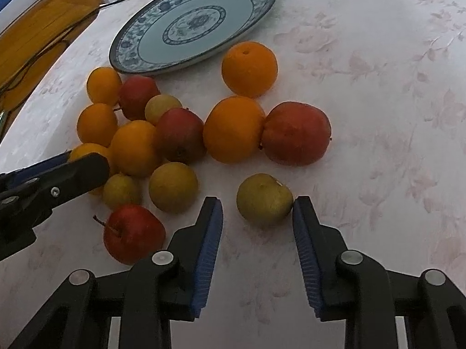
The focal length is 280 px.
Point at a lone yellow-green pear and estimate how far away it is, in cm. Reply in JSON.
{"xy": [264, 198], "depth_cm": 11.8}
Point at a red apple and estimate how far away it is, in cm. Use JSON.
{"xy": [132, 233], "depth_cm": 11.5}
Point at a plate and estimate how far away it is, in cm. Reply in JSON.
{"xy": [130, 40], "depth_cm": 26.6}
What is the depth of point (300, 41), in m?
0.207
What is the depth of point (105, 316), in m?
0.060
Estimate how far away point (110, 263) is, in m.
0.134
